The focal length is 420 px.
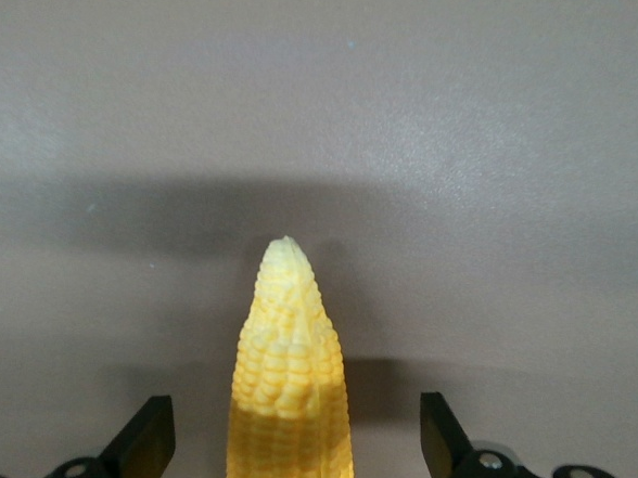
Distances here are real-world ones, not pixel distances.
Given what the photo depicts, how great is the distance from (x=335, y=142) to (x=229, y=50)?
52mm

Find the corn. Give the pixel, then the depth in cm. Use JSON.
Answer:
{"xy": [291, 363], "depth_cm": 13.4}

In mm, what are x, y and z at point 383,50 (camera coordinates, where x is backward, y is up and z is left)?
(-155, 70, -24)

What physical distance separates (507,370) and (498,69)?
4.60 inches

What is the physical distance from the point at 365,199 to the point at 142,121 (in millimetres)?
91

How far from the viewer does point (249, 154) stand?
163 millimetres

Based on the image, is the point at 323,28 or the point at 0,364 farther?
the point at 0,364

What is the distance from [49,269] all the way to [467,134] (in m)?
0.175

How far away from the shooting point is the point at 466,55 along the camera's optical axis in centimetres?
15.3

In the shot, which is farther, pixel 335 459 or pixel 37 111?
pixel 37 111

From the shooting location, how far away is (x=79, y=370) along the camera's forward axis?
179 mm

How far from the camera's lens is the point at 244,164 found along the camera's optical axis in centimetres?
16.3

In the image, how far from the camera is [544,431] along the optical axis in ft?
0.557

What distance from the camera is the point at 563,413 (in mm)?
168

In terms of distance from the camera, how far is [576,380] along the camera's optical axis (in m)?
0.166

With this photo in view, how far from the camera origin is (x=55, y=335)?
0.177m

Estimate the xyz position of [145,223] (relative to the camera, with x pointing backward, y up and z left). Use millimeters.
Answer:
(-169, 6, 69)
